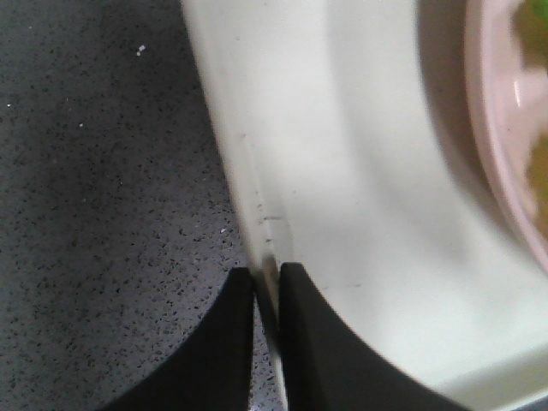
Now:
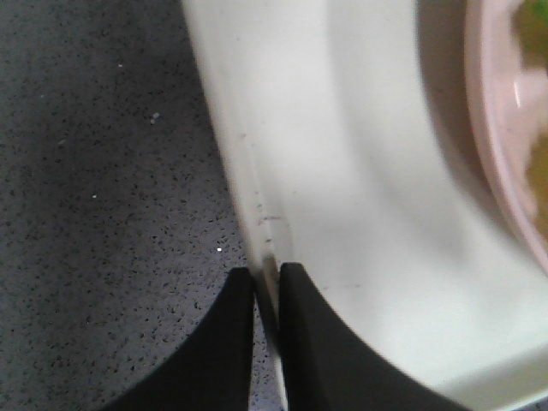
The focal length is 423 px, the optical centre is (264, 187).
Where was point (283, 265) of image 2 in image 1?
on the gripper
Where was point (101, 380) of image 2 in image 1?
[97, 300]
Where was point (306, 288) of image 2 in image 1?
on the gripper
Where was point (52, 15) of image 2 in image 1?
out of view
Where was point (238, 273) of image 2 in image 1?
on the gripper
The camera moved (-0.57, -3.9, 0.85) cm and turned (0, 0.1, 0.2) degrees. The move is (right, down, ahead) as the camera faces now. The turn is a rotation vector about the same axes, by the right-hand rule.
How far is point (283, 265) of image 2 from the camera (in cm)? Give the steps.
In image 1: it moves with the camera, so can't triangulate
Depth ~ 11.5 cm
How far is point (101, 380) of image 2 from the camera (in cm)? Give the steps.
In image 1: (97, 300)
Lens distortion: small
Corrected for the turn = (97, 300) rotated by (0, -0.1, -0.2) degrees = (97, 301)
Shift in y = 301 - 380 = -79 px
Pixels from centre = 301 - 187 = 114 px
Depth = (focal length * move down - pixels from centre * move ahead) / shift = (423 * (-3.9) - 114 * 0.85) / (-79) = (-1649.7 - 96.9) / (-79) = -1746.6 / (-79) = 22.1 cm
